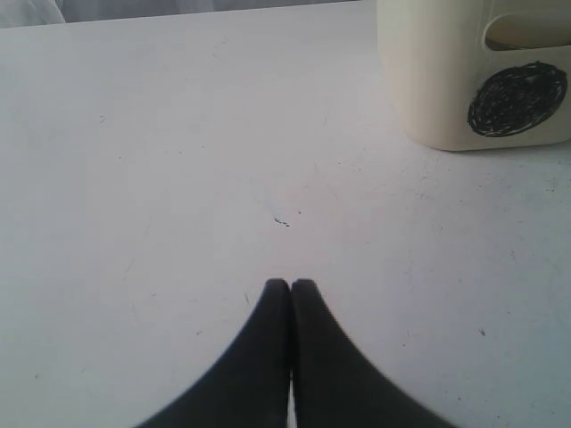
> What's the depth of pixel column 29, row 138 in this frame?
44.3 centimetres
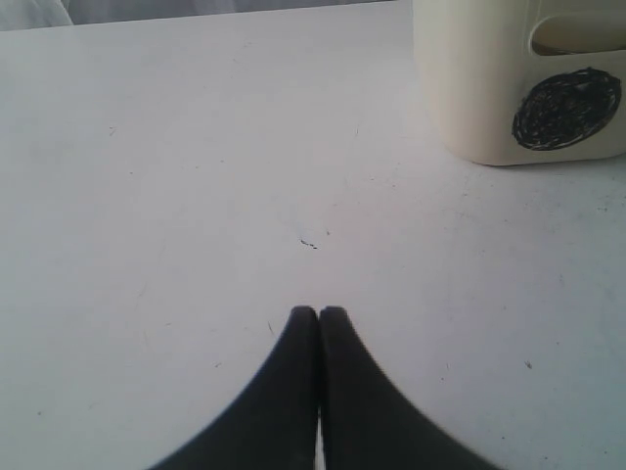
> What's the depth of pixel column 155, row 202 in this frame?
37.1 centimetres
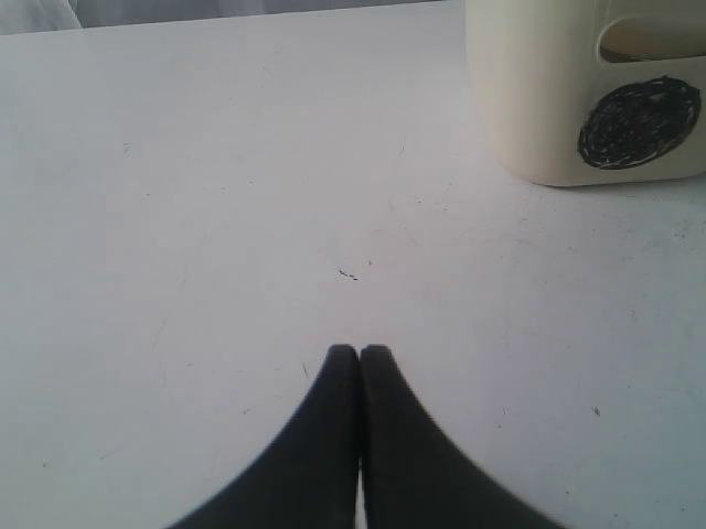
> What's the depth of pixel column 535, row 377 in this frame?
27.2 centimetres
